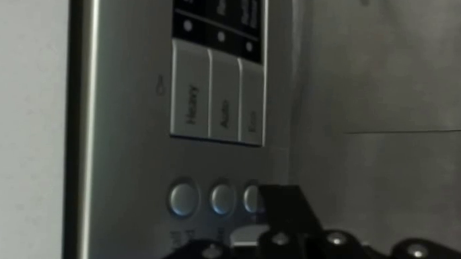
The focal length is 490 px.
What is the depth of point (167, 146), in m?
0.144
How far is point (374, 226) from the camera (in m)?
0.895
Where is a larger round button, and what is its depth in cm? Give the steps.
Pixel: (183, 198)
Endpoints: (183, 182), (183, 216)
Apparent size = 216 - 182 = 34 px
Real size ≈ 1.0 cm
Distance = focal length · real size / apparent size = 490 · 1.0 / 34 = 14.4 cm
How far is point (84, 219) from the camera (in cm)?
12.5
